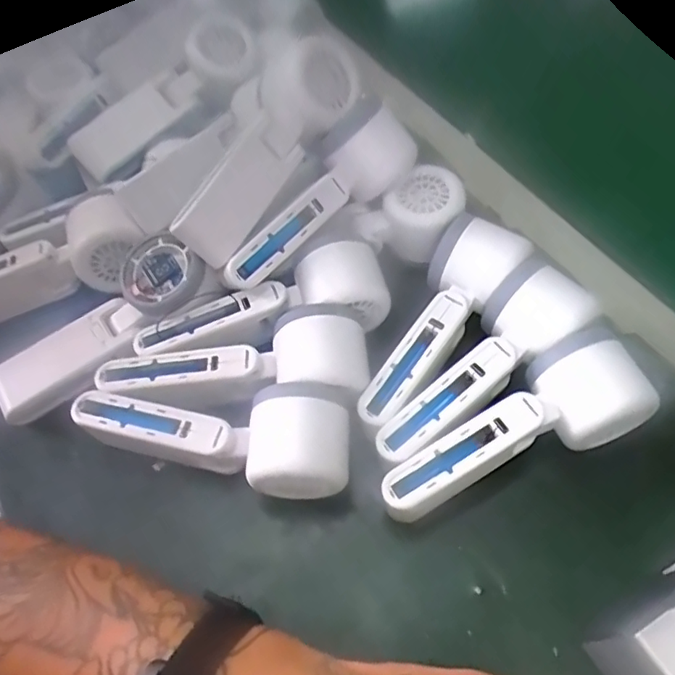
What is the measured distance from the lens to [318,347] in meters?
0.355

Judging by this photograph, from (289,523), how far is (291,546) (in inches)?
0.50

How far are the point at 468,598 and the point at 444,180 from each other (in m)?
0.266

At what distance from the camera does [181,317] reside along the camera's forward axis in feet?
1.209

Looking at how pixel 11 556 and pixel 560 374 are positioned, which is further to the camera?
pixel 560 374

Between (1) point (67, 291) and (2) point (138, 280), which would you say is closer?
(2) point (138, 280)

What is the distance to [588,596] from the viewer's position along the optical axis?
0.308 m

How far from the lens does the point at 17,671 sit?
0.243m

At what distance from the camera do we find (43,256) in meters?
0.388

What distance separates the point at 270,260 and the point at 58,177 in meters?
0.206

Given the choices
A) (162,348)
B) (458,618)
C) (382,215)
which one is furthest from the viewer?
(382,215)

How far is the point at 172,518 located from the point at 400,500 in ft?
0.534

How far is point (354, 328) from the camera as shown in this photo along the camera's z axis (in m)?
0.358

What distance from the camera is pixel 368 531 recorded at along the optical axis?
0.334 metres

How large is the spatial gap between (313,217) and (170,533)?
0.757 ft

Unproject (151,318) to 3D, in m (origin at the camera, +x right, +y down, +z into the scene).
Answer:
(-0.119, -0.012, 0.364)

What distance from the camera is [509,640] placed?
0.300m

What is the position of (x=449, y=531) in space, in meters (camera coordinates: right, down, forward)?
(0.066, 0.113, 0.332)

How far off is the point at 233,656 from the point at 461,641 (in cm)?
12.7

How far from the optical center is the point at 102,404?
0.342m

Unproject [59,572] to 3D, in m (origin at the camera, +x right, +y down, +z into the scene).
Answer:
(-0.133, 0.112, 0.270)

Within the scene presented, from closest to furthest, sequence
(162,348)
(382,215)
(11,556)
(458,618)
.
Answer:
(11,556), (458,618), (162,348), (382,215)

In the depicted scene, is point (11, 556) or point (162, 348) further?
point (162, 348)
